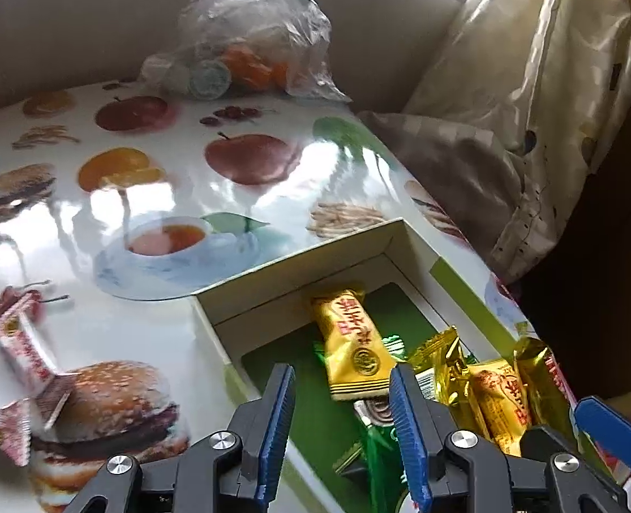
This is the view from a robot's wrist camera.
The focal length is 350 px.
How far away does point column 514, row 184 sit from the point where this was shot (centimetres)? Roughly 51.8 centimeters.
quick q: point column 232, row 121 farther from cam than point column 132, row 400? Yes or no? Yes.
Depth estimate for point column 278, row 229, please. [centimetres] Roughly 24.4 centimeters.
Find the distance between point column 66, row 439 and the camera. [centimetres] Roughly 11.9 centimeters.
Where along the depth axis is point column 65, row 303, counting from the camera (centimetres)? Roughly 16.5 centimeters.
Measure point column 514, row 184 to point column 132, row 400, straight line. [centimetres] Roughly 60.2 centimeters.
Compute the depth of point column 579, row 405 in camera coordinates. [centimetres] Roughly 12.5 centimeters.
